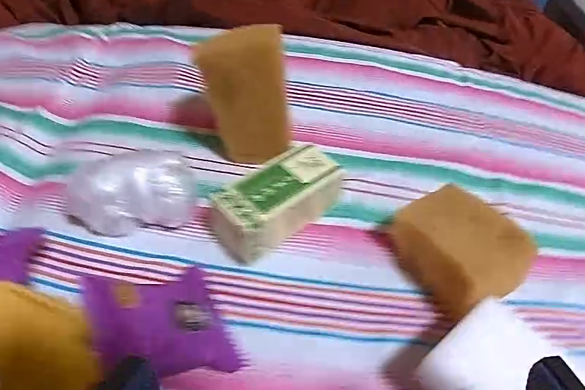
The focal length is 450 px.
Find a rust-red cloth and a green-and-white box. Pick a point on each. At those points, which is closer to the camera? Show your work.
Rust-red cloth: pixel (443, 15), depth ≈ 48.1 cm
Green-and-white box: pixel (296, 187), depth ≈ 23.4 cm
Depths: 23.4 < 48.1
Answer: green-and-white box
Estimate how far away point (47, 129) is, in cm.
28.2
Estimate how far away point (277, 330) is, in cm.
21.1
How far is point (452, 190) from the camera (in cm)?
25.5
